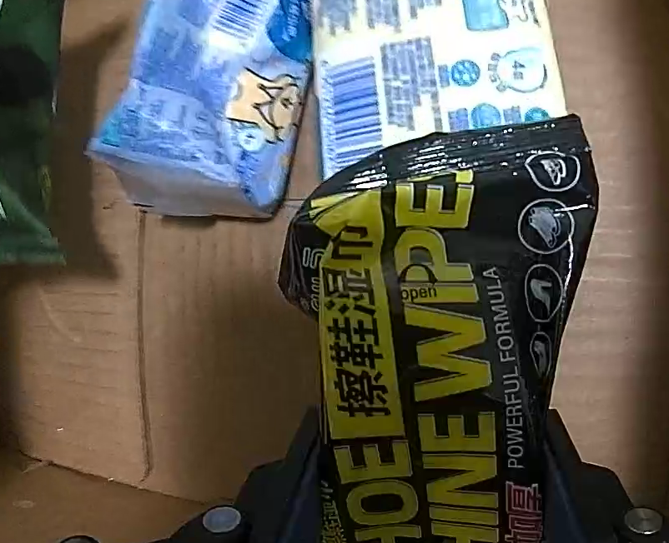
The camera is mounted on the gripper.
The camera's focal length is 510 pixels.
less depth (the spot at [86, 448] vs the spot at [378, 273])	the spot at [378, 273]
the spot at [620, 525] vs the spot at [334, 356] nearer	the spot at [620, 525]
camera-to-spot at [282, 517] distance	7 centimeters
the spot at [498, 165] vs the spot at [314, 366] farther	the spot at [314, 366]
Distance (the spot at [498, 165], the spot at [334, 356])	4 centimeters
